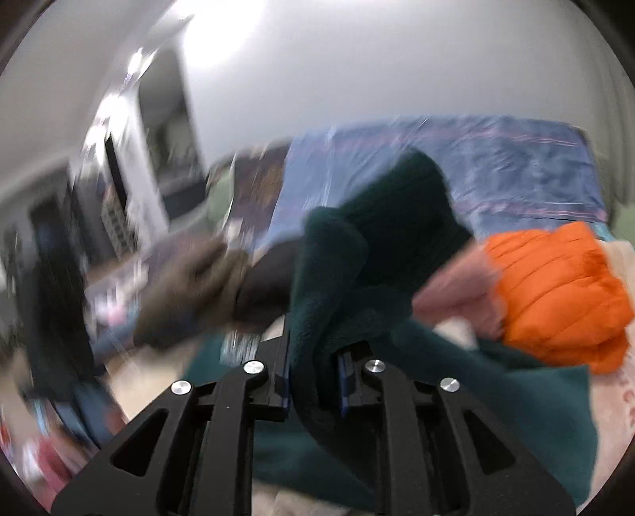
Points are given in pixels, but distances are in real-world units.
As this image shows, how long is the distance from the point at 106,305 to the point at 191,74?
190.2cm

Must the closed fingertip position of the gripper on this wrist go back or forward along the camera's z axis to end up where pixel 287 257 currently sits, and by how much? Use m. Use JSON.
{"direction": "forward", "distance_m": 0.328}

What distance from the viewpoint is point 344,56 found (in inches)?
37.46

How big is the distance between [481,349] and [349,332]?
9.26 inches

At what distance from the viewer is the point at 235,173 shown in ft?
4.573

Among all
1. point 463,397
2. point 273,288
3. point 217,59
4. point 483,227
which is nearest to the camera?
point 463,397

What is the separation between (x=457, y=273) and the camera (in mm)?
264

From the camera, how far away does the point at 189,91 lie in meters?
1.506

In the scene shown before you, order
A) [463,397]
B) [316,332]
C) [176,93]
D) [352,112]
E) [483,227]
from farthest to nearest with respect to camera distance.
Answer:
1. [176,93]
2. [352,112]
3. [483,227]
4. [316,332]
5. [463,397]

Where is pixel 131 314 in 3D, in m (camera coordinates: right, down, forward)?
(-0.557, 0.169, 0.577)

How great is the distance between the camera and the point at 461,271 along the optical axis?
26.2 centimetres

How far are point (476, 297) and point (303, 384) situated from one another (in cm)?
27.3

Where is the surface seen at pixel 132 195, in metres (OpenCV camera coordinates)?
(-2.475, -0.870, 2.571)

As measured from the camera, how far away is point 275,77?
1.171m

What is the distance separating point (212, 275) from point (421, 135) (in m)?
0.964

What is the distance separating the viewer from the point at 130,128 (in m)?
2.110

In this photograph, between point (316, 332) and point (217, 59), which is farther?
point (217, 59)

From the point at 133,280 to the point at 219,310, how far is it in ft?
2.123

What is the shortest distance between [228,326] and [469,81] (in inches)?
52.31

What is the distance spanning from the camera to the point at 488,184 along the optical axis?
0.736 meters

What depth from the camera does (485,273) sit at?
9.72 inches

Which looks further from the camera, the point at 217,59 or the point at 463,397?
the point at 217,59

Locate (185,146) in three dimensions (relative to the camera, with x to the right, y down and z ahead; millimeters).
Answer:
(-2078, -1815, 3240)

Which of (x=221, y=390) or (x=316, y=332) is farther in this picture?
(x=316, y=332)

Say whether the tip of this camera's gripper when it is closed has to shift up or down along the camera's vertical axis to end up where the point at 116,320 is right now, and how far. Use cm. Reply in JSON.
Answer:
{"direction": "down", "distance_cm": 15.1}

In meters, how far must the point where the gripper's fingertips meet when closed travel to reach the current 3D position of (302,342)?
0.043

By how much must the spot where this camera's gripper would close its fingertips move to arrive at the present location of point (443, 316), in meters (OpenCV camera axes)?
(0.165, 0.037, 0.148)
